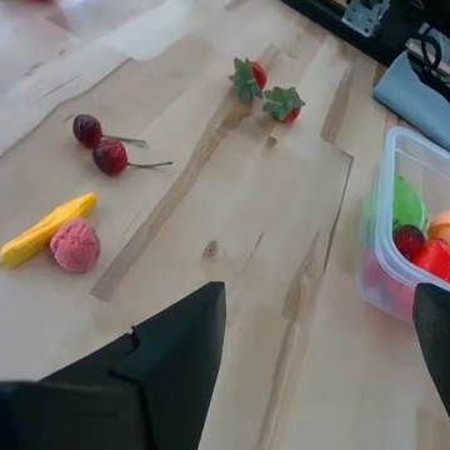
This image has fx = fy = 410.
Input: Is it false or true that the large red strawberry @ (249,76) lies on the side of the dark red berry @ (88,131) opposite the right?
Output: False
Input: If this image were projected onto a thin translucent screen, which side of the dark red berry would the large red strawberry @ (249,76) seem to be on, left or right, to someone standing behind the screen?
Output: Left
